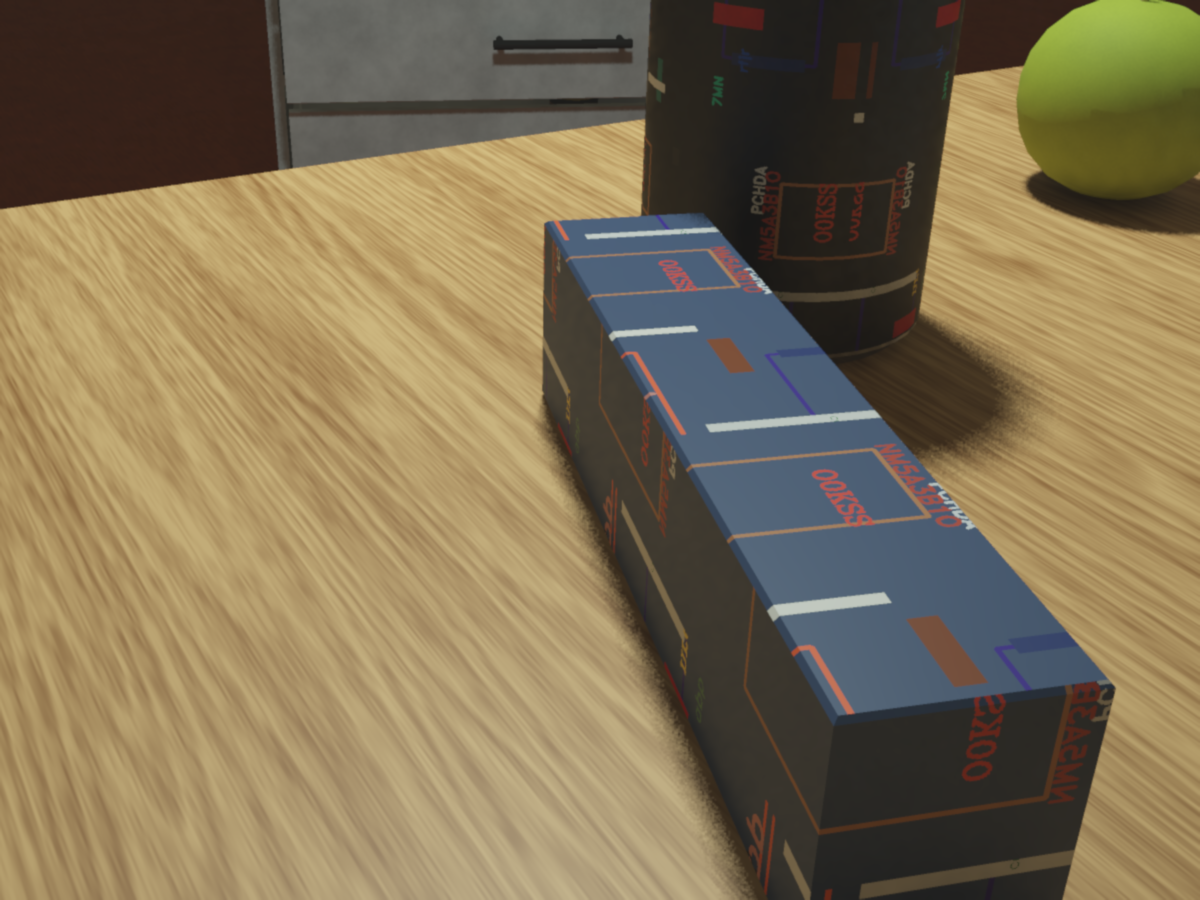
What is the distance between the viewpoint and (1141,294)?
402 millimetres

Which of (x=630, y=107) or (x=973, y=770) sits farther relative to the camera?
(x=630, y=107)

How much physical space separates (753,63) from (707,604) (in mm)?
149

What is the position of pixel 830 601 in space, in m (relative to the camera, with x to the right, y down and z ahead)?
(0.030, 0.020, 0.190)

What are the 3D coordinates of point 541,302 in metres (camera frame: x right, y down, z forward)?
(-0.016, -0.040, 0.385)

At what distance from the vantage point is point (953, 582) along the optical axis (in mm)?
195

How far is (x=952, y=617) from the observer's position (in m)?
0.187

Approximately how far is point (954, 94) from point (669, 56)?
0.291 metres

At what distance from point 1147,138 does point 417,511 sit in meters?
0.275

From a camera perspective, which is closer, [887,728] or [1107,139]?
[887,728]

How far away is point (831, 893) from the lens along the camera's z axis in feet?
0.599

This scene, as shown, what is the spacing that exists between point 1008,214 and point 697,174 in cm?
16.3

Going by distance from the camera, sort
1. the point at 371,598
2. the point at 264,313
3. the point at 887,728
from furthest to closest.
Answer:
the point at 264,313
the point at 371,598
the point at 887,728

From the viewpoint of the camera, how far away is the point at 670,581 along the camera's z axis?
236 millimetres

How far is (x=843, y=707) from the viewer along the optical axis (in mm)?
170

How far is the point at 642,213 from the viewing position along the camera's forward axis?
365 millimetres

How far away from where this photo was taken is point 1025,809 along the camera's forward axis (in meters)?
0.183
